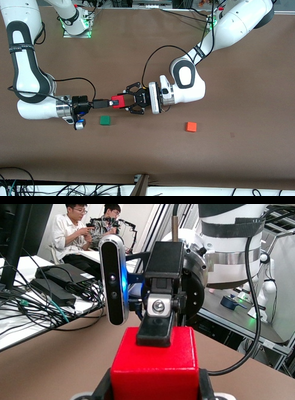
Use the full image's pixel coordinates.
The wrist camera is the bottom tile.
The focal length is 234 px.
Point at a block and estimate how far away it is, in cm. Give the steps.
Location: (155, 387)
Edges: (110, 379), (198, 379)
Apparent size = 198 - 110 = 88 px
True size ~ 4.7 cm
Depth = focal length * true size / apparent size = 234 * 4.7 / 88 = 12.5 cm
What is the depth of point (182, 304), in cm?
19.6
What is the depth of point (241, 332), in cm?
186.2
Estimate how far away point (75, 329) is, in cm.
79.7
